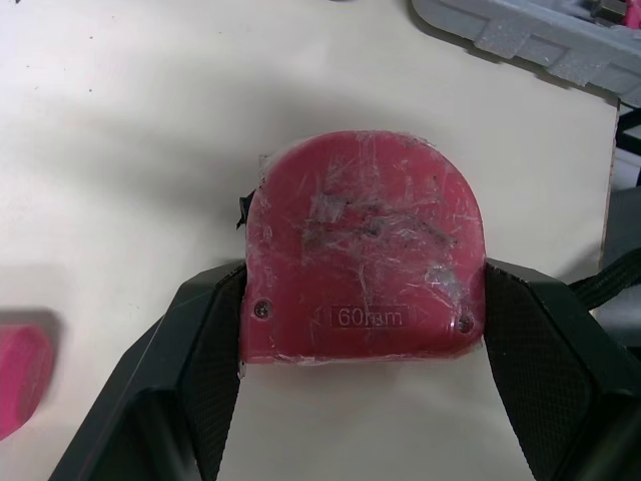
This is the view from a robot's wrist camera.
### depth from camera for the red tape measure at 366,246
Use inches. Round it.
roughly 3 inches

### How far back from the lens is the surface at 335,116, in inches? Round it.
roughly 4 inches

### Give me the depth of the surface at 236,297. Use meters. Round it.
roughly 0.09 meters

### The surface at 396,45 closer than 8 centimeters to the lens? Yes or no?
no

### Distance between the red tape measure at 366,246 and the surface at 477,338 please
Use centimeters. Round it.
roughly 3 centimeters

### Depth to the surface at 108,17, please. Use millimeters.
roughly 116 millimeters

